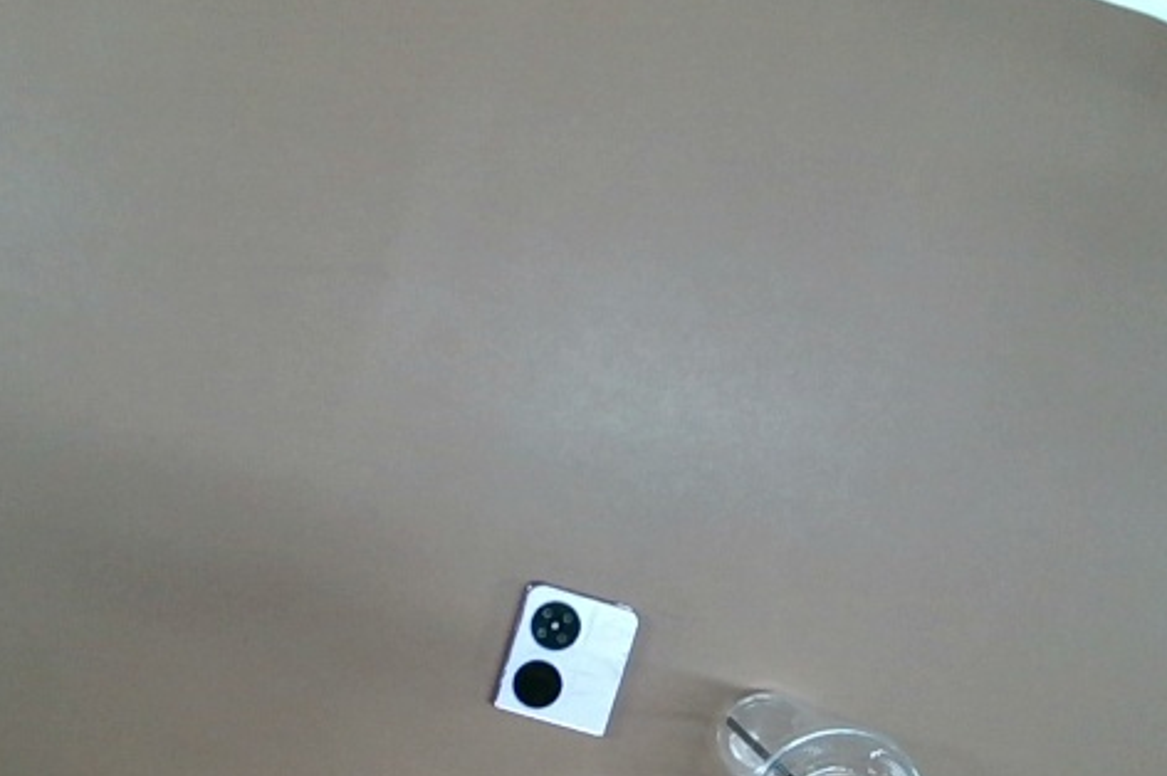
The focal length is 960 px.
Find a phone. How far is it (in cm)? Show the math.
Pixel: (564, 661)
Opposite edges: (548, 721), (585, 596)
Apparent span = sqrt((585 - 548)^2 + (721 - 596)^2) = 130 px
Physical span ≈ 8.5 cm
Distance from the camera = focal length * physical span / apparent span = 960 * 8.5 / 130 = 62.8 cm
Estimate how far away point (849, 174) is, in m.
0.616
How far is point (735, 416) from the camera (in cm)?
62.3
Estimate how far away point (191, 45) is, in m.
0.593
